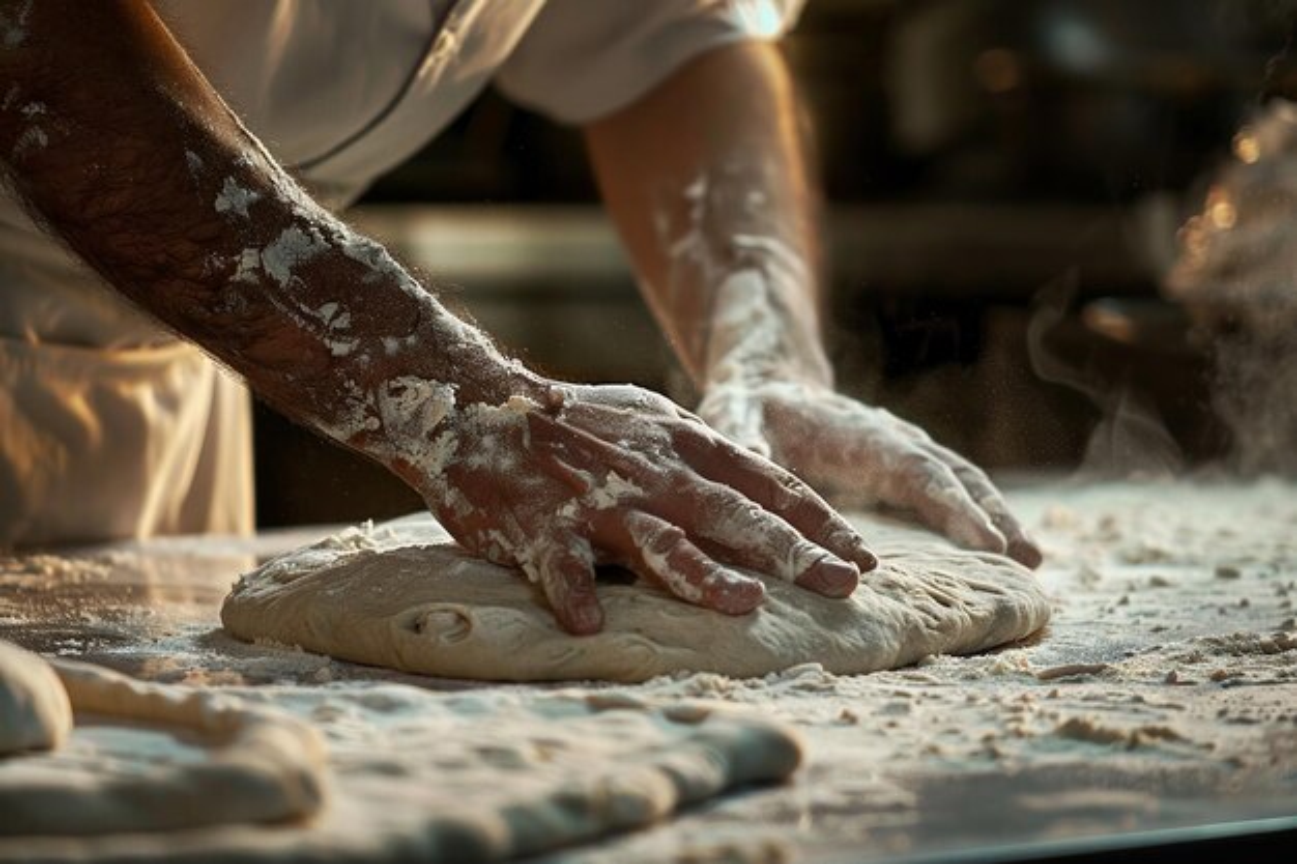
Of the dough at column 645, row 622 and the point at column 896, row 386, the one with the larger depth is the point at column 896, row 386.
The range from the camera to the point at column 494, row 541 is 1.02 m.
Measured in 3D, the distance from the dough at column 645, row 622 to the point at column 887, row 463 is 0.26 m.
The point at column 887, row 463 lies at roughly 1.23 m from the camera.
